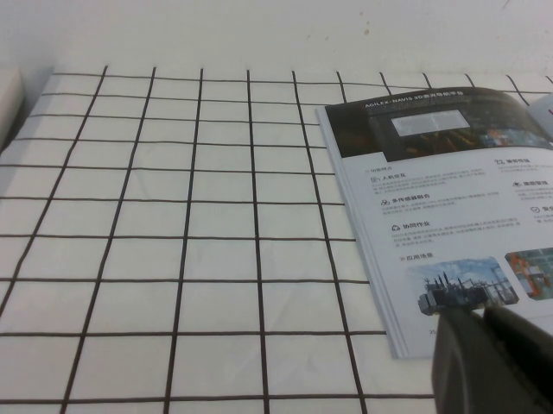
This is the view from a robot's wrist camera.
i need the depth for pixel (70,128)
A: 47.2 centimeters B: 93.0 centimeters C: 66.3 centimeters
-> A
Depth of pixel (79,266) from the viewer?
A: 76.2 centimeters B: 15.8 centimeters C: 7.2 centimeters D: 34.7 centimeters
-> D
Identify the one closer to the camera: pixel (215,116) or pixel (451,396).
A: pixel (215,116) B: pixel (451,396)
-> B
